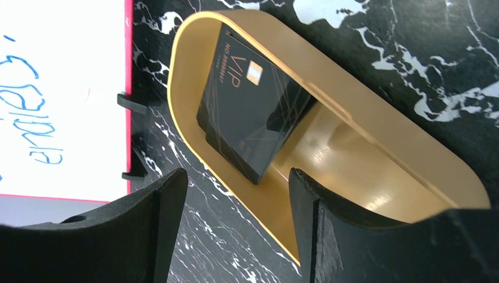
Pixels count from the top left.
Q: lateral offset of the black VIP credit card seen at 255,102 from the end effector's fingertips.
Right by 1.2cm.
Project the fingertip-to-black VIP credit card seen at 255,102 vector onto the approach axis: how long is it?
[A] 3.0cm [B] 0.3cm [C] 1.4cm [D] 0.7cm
A
